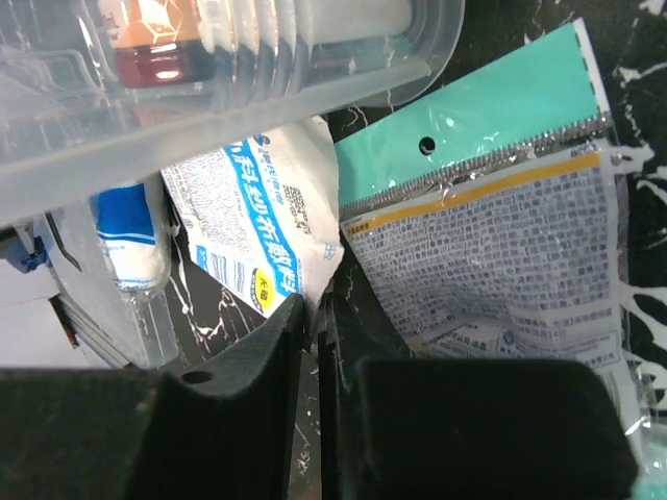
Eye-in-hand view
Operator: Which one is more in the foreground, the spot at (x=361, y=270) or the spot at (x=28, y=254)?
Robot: spot at (x=361, y=270)
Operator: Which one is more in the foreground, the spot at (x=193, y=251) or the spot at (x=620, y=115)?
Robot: spot at (x=620, y=115)
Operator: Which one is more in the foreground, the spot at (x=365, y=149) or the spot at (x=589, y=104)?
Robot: spot at (x=589, y=104)
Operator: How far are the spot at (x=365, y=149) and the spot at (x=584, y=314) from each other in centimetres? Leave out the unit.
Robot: 7.2
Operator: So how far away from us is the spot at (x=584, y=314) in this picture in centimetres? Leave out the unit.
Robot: 9.4
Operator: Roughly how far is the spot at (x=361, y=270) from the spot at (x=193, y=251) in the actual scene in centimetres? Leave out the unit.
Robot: 10.0
